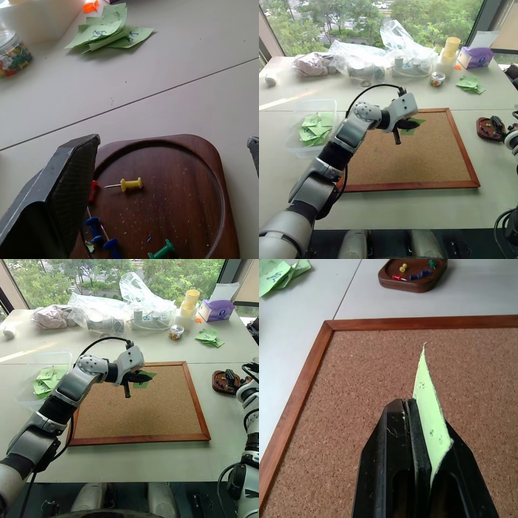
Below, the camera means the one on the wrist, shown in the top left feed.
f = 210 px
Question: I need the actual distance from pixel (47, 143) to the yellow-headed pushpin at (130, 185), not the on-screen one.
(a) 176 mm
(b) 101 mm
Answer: (b)

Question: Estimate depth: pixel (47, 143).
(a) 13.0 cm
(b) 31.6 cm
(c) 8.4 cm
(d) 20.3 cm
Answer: (d)

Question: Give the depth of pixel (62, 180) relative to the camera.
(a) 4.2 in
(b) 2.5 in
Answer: (b)

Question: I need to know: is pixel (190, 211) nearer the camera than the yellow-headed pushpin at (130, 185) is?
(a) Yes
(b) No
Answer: (a)

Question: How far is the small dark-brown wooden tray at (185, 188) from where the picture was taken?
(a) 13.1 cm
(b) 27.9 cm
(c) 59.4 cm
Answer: (a)

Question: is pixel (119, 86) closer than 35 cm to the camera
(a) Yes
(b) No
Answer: (a)

